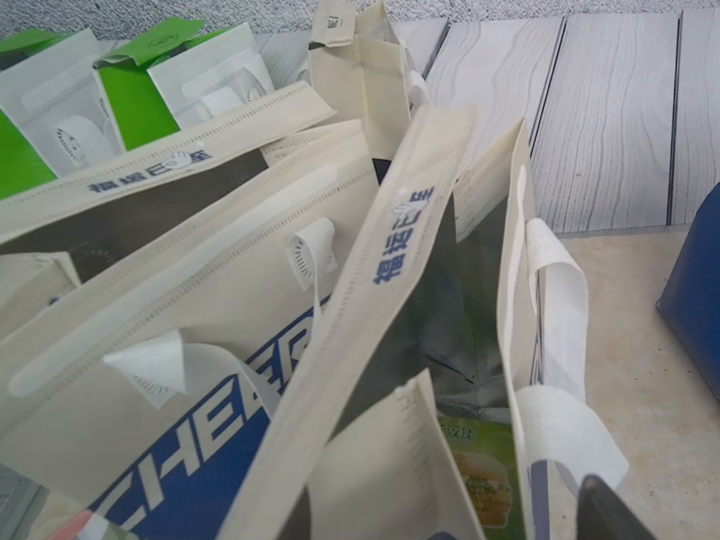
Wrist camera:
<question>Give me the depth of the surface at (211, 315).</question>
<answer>186 millimetres</answer>
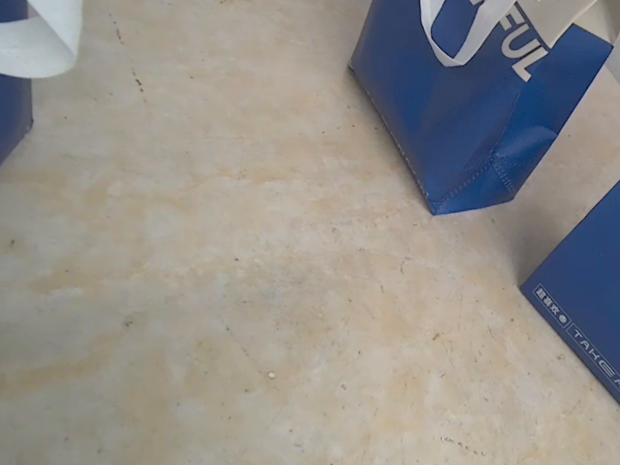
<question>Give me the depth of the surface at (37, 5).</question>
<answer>219 millimetres</answer>
